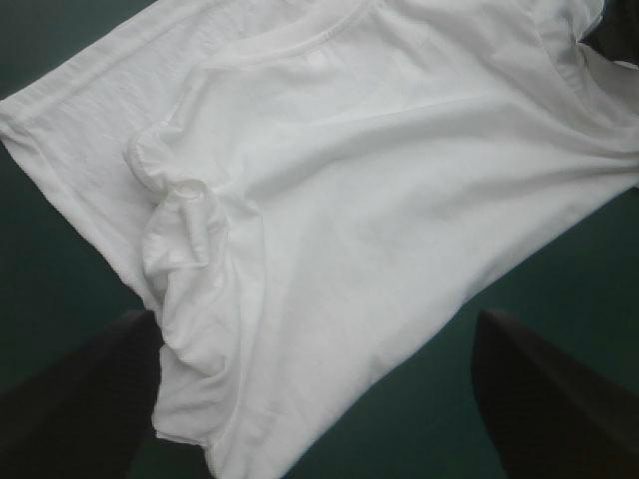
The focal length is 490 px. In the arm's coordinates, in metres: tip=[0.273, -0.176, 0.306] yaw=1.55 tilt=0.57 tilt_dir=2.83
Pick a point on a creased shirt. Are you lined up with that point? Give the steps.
Creased shirt: at (379, 170)
Where the gripper would land: (261, 322)
Gap right in the image ≈ 0.092 m
Gap up in the image ≈ 0.111 m
Image right, in the arm's axes = (cos(yaw), sin(yaw)) = (cos(1.55), sin(1.55)) = (0.021, 1.000)
Image up, in the arm's axes = (-sin(yaw), cos(yaw)) = (-1.000, 0.021)
Move = gap right * image right + gap up * image up = 0.092 * (0.021, 1.000) + 0.111 * (-1.000, 0.021) = (-0.109, 0.094) m
Target = tip + move = (0.273, -0.176) + (-0.109, 0.094) = (0.164, -0.082) m
Distance to move = sqrt((-0.109)^2 + 0.094^2) = 0.144 m
Lined up (within 0.02 m)? 0.144 >= 0.02, so no
